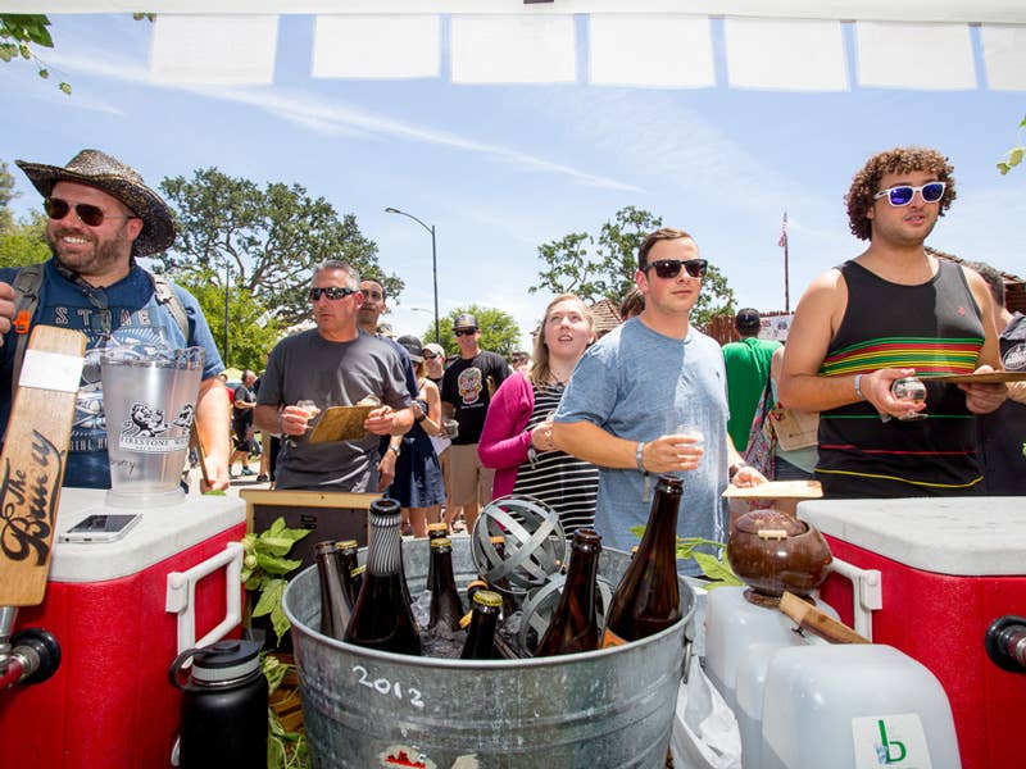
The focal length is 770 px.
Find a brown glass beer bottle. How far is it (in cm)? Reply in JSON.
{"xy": [649, 574], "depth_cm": 97.1}
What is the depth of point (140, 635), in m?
0.843
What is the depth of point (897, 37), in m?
1.360
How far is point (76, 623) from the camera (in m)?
0.813
